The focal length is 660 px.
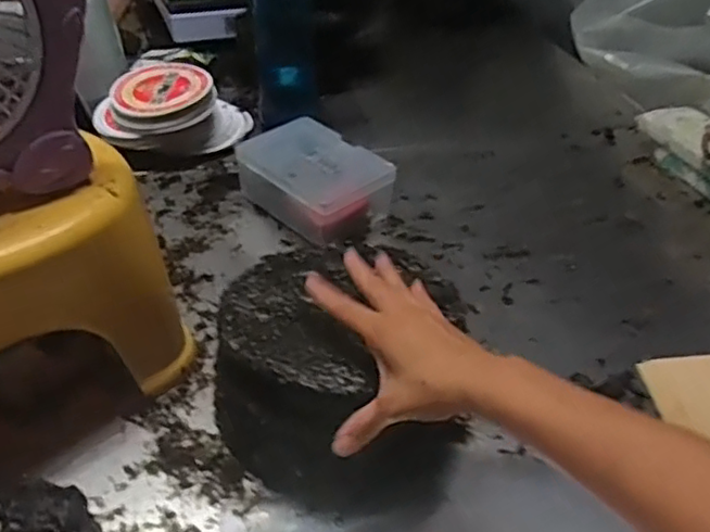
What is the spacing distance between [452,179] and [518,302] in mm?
269

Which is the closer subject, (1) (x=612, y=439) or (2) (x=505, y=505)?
(1) (x=612, y=439)

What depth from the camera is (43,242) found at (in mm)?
489

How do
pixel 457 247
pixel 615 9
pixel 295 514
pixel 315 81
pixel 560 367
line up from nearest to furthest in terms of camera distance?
pixel 295 514 → pixel 560 367 → pixel 457 247 → pixel 315 81 → pixel 615 9

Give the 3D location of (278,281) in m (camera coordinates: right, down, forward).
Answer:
(-0.069, 0.014, 0.593)

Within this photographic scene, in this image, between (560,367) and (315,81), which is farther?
(315,81)

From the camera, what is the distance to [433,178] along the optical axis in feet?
3.067

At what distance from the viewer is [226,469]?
55.6cm

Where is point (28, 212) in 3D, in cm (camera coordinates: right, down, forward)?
(-25.1, -4.1, 50.7)

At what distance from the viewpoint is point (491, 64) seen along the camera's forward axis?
1510mm

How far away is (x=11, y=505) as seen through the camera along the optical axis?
0.505m

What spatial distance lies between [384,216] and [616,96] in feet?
2.583

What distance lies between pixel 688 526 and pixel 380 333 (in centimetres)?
21.7

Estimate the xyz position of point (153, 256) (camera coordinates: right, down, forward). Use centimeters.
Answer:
(-17.9, -0.8, 58.5)

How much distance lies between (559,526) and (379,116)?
2.457 ft

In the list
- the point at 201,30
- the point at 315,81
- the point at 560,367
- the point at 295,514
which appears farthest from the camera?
the point at 201,30

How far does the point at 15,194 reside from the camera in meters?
0.512

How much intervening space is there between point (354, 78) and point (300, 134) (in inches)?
13.49

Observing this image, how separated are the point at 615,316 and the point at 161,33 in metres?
1.034

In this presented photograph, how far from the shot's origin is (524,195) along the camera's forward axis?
36.06 inches

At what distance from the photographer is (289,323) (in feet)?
1.779

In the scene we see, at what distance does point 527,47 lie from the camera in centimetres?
157.1
